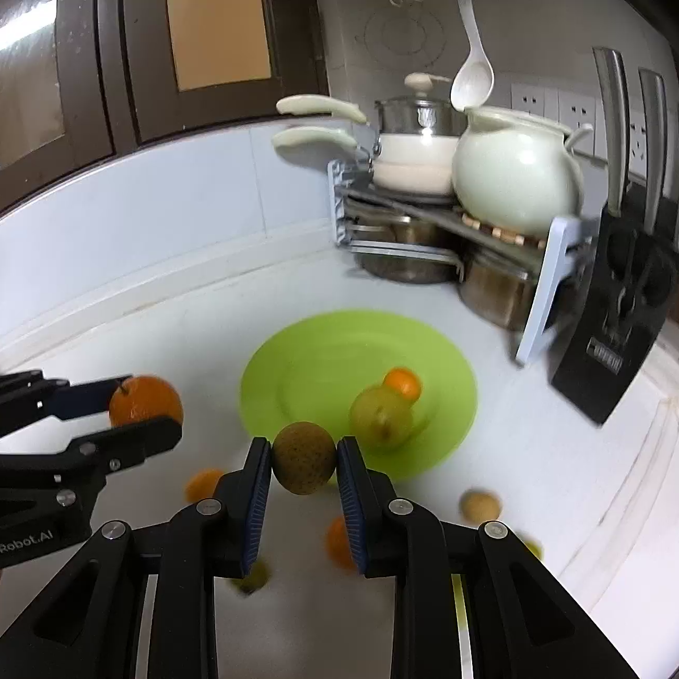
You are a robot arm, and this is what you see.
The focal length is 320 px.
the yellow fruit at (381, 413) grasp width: 4.7 cm
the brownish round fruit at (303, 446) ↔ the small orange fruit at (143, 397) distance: 8.3 cm
